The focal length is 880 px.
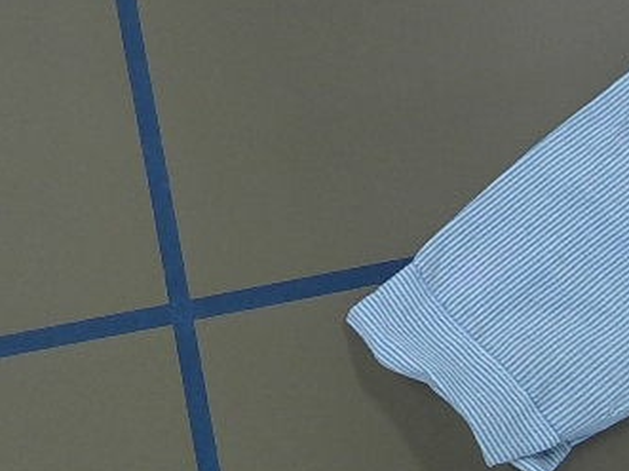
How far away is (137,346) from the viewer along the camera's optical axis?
1.353ft

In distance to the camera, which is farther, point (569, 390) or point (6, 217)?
point (6, 217)

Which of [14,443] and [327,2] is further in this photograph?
[327,2]

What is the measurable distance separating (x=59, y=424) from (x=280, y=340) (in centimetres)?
10.8

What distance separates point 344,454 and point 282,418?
0.109 feet

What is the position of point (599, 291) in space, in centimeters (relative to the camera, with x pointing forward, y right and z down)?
(41.5, 13.5, 2.7)

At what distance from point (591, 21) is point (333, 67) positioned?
5.15 inches

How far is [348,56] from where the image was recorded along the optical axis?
43.7cm

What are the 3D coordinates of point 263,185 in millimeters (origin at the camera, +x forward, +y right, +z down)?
(426, -25, -24)

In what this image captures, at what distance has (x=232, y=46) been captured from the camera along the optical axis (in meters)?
0.438

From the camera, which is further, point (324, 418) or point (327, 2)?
point (327, 2)

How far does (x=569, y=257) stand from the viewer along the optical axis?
0.417 m

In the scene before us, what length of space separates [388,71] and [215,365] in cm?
16.5

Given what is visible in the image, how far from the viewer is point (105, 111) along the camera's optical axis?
0.432 meters

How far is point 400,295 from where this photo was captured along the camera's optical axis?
410 millimetres

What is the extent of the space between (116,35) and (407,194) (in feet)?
0.532

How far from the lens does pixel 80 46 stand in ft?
1.437

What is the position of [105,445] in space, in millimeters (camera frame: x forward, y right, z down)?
(404, -96, 96)

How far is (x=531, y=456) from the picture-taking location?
39.0 cm

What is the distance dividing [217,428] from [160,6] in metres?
0.207

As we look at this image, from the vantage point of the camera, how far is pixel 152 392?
409mm
